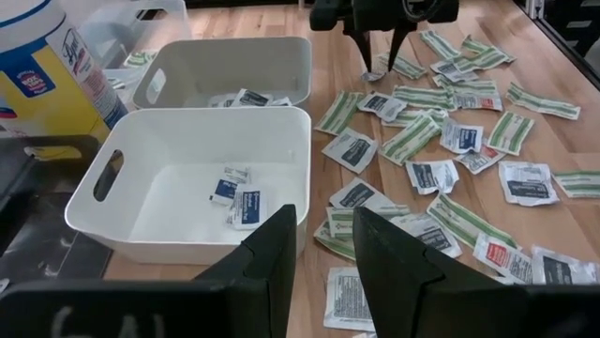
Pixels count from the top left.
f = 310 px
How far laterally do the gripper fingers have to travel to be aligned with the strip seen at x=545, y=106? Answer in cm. Right: 30.9 cm.
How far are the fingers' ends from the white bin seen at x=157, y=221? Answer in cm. Approx. 26.5 cm.
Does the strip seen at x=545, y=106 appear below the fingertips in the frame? No.
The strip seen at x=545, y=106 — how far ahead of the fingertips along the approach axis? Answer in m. Approx. 0.306 m.
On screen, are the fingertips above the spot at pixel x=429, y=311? Yes.
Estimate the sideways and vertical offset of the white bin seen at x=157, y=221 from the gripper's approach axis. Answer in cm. Left: 16.2 cm / down: 10.1 cm.
